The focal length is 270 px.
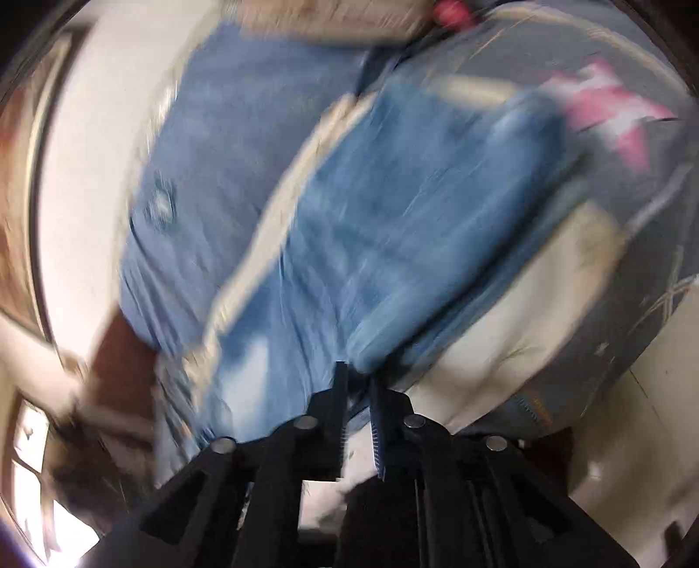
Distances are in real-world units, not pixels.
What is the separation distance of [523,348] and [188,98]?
0.741 m

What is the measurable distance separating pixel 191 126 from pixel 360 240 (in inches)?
23.03

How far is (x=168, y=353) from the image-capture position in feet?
2.614

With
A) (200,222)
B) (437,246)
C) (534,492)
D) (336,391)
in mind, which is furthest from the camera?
(200,222)

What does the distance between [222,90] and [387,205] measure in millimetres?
544

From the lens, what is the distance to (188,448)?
0.515 meters

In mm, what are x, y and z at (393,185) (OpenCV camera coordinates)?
(24, -68, 153)

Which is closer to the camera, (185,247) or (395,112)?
(395,112)

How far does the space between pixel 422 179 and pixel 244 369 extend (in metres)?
0.280

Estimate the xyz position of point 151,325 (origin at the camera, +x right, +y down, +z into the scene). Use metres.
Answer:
(-0.713, 0.098, 0.751)

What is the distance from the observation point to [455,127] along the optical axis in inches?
4.91

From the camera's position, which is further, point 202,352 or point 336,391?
point 202,352

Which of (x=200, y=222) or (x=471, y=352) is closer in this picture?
(x=471, y=352)

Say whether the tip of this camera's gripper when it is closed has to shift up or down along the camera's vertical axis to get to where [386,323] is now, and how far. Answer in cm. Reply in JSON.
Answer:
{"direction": "up", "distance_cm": 2.4}

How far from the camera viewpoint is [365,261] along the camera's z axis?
0.159 metres

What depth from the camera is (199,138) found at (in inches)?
17.83

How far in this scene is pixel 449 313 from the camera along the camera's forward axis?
0.123 metres

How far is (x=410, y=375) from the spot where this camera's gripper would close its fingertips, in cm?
2.8

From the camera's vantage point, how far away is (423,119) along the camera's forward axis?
0.140 metres

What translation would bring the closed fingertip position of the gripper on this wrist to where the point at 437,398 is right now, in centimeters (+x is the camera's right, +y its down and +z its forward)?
(4.2, 1.4, -0.4)

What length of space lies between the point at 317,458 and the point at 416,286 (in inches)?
3.51

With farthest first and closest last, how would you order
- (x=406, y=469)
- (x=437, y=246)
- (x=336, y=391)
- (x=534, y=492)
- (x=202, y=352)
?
1. (x=202, y=352)
2. (x=437, y=246)
3. (x=336, y=391)
4. (x=406, y=469)
5. (x=534, y=492)

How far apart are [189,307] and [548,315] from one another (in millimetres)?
835

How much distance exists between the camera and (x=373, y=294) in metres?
0.148

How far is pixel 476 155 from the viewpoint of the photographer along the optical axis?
11.5 centimetres

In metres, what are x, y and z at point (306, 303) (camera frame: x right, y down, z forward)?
(-0.036, 0.005, 0.202)

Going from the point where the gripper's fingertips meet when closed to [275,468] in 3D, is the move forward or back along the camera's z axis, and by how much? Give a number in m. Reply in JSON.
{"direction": "back", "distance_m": 0.073}
